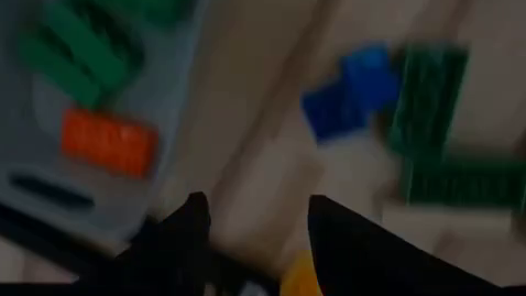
If my eyes are on the orange block at (107,140) and I'm where the camera is, should I glance left or right to spot the blue block at (353,90)?
a: right
b: left
a
Which half of the photo could be discarded by mistake without losing the blue block at (353,90), left or right?
a: left
b: right
a
